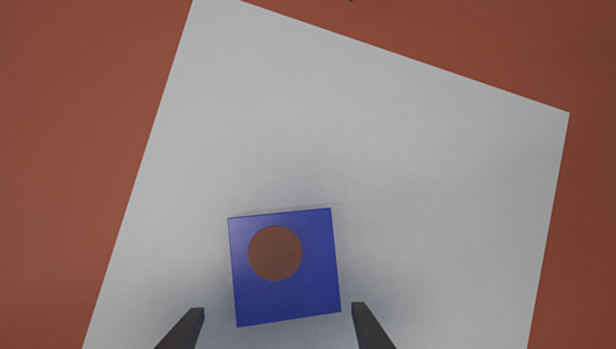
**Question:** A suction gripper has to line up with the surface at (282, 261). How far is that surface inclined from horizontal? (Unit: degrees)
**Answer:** 0 deg.

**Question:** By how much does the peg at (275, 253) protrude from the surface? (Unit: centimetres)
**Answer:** 0.8 cm.

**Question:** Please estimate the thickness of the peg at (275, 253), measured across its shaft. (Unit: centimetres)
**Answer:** 4.2 cm.

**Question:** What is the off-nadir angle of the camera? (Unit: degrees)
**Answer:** 11 deg.

